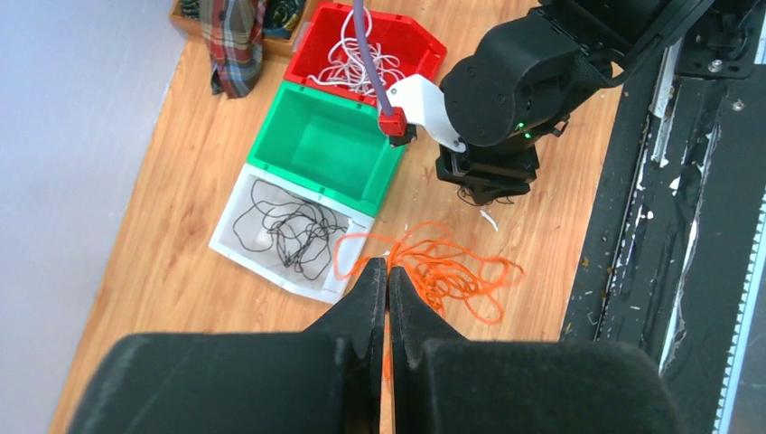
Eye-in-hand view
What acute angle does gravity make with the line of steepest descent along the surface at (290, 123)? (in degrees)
0
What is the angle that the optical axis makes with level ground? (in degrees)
69
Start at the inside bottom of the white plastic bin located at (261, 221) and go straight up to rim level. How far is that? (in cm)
7.6
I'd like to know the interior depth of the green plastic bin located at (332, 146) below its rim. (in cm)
7.8
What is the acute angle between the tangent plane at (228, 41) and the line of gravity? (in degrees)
52
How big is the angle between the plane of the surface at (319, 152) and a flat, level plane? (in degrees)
1
